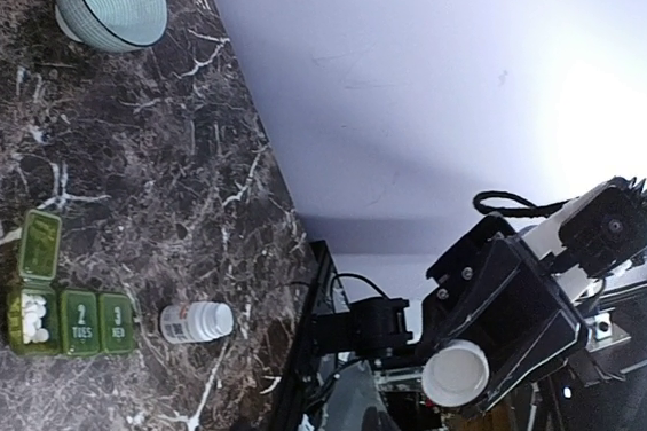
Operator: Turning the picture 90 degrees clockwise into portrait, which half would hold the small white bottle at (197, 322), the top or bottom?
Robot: top
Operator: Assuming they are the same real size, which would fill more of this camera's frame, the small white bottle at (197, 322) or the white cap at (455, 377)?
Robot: the white cap
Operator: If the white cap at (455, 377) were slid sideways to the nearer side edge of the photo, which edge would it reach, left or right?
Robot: right
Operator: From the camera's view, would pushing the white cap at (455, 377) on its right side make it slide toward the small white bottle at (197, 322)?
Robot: yes
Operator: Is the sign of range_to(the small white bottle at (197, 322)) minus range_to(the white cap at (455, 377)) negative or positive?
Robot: positive
